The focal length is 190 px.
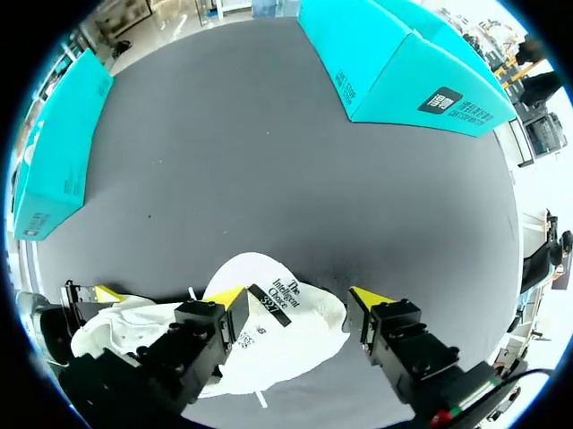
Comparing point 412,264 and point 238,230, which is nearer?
point 238,230

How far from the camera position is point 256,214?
7.09 inches

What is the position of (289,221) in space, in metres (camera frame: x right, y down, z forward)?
(-0.009, 0.001, 0.183)

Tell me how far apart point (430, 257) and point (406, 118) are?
0.617ft

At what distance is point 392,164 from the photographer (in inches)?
8.03

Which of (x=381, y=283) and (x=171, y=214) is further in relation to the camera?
(x=381, y=283)

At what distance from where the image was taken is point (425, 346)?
0.05 metres

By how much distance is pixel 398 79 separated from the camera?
12.0 cm

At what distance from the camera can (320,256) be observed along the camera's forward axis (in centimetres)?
18.4

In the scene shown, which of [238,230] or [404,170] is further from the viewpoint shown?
[404,170]

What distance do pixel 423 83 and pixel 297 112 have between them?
14.8 cm

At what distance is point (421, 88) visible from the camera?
0.13 meters

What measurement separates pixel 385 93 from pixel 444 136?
182 millimetres

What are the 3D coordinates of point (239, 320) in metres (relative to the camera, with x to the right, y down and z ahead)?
(-0.034, 0.058, 0.094)

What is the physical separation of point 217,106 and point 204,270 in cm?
19.0

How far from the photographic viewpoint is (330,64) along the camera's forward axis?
18.5 centimetres

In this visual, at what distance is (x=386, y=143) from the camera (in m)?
0.21

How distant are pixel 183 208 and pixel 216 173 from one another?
0.168ft

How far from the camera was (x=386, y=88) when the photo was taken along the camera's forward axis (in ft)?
0.45

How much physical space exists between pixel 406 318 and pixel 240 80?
0.945ft

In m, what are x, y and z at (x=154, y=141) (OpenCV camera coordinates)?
(-0.182, -0.099, 0.170)
